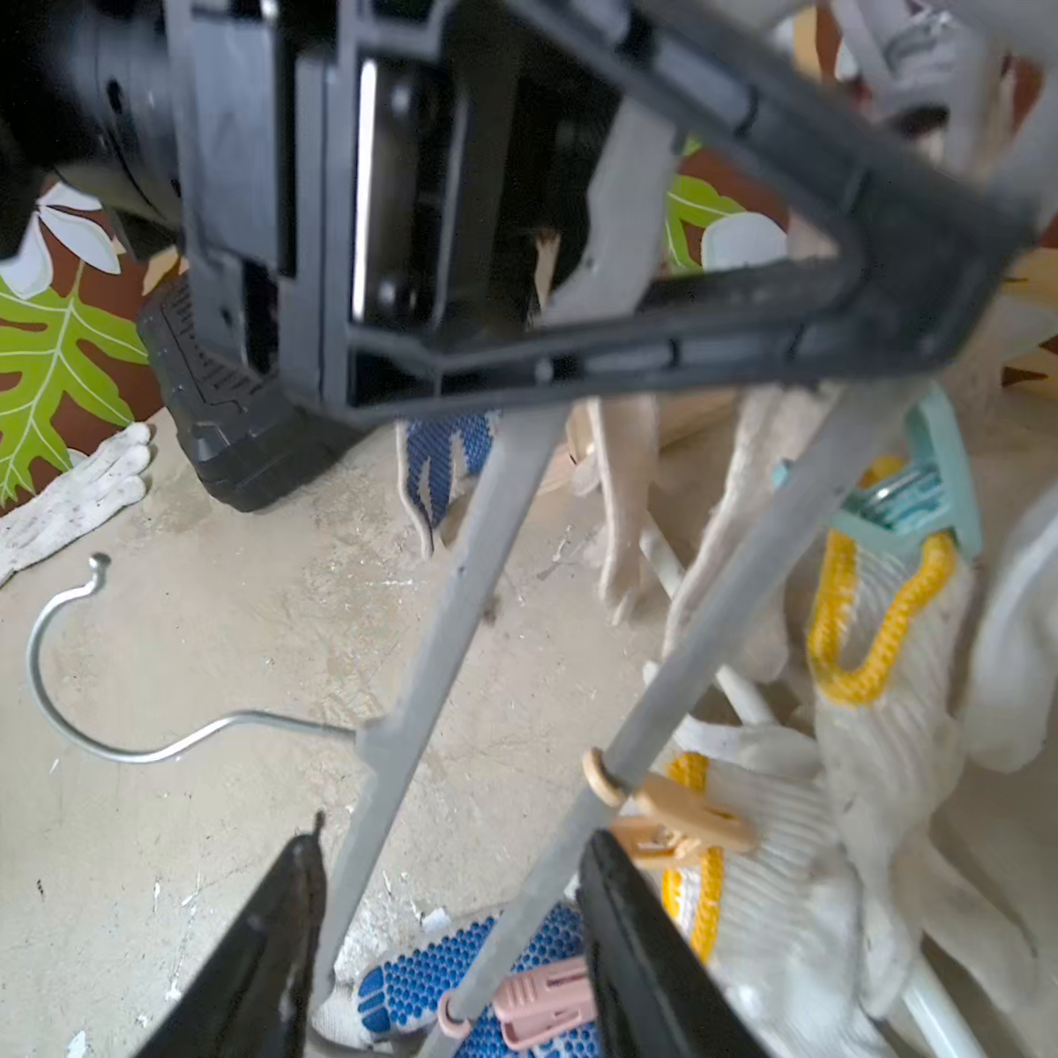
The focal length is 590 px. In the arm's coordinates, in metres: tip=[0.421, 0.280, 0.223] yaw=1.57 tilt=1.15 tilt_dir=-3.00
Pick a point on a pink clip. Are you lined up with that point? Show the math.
Pink clip: pixel (546, 1001)
Where the gripper would land if lowered straight down: (594, 969)
Error right in the picture ≈ -0.017 m
Error up in the picture ≈ -0.011 m
Picture right, in the arm's axes = (cos(yaw), sin(yaw)) = (cos(1.57), sin(1.57)) = (0.001, 1.000)
Picture up, in the arm's axes = (-sin(yaw), cos(yaw)) = (-1.000, 0.001)
Move = error right × picture right + error up × picture up = -0.017 × (0.001, 1.000) + (-0.011) × (-1.000, 0.001) = (0.011, -0.017) m
New position = tip + move = (0.421, 0.280) + (0.011, -0.017) = (0.432, 0.263) m
Distance to move = √(0.011² + (-0.017)²) = 0.02025 m
Lined up (within 0.02 m)? 0.02025 ≥ 0.02, so no
